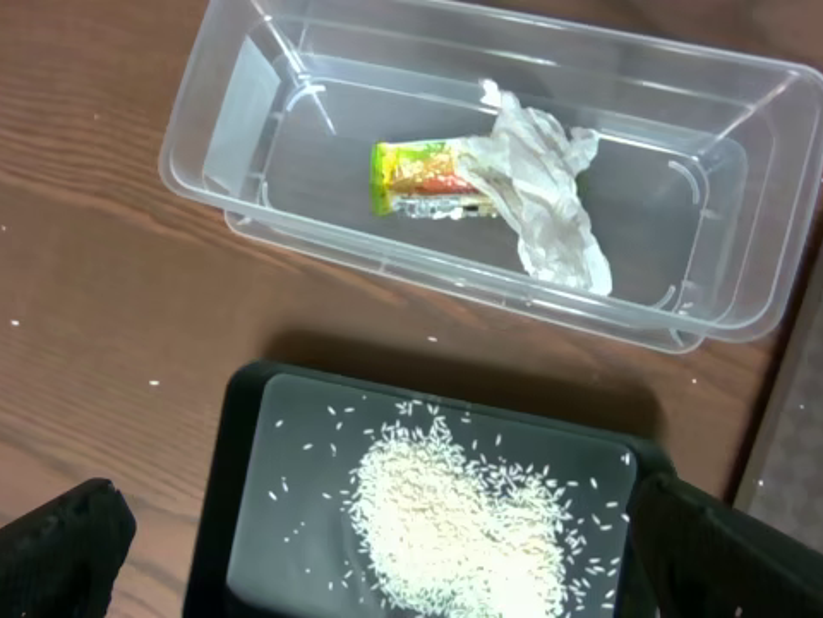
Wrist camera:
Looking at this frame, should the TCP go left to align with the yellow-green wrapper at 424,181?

nope

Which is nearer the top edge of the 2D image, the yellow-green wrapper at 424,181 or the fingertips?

the yellow-green wrapper at 424,181

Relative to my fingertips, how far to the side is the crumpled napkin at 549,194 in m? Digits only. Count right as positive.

0.101

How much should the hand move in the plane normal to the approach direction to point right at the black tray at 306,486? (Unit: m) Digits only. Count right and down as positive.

-0.045, 0.203

